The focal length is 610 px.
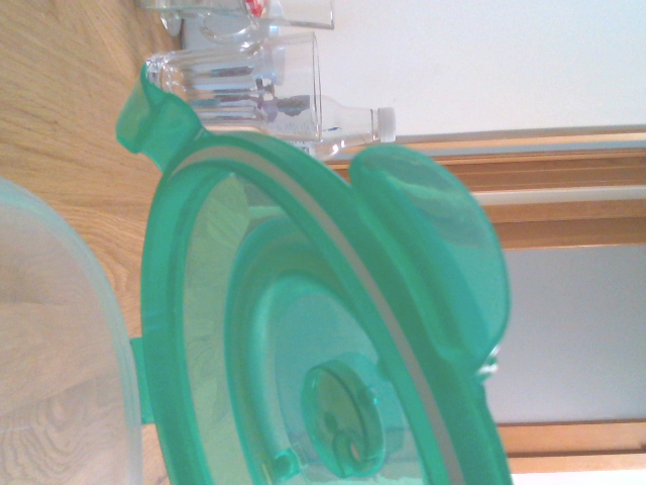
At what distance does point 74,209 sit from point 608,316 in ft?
8.405

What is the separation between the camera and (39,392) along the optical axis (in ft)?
1.036

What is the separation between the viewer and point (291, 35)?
0.526 meters

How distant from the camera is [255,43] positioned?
1.726 feet

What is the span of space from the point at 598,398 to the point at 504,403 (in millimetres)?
384

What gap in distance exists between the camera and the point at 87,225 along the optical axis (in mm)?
379

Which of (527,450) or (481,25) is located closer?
(481,25)

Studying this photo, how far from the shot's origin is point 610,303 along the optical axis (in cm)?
253.3

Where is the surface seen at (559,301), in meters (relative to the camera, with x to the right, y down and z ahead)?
(0.965, 0.268, 2.534)

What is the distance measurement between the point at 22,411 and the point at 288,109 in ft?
1.087

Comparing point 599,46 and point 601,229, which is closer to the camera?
point 599,46

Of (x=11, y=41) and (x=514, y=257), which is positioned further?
(x=514, y=257)

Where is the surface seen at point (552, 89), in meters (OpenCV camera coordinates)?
(0.407, -0.263, 1.103)

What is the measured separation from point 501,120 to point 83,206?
1007mm

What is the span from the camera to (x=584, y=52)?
0.986 meters

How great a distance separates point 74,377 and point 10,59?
17.0 centimetres

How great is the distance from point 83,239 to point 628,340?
103.06 inches

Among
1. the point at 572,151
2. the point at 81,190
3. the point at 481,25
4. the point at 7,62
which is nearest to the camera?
the point at 7,62

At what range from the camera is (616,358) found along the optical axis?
2553 mm

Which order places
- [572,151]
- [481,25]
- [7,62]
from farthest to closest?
[572,151], [481,25], [7,62]

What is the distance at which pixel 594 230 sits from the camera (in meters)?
2.489

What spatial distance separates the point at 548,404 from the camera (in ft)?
8.478

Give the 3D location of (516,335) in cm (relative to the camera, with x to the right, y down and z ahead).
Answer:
(79.4, 41.3, 255.6)
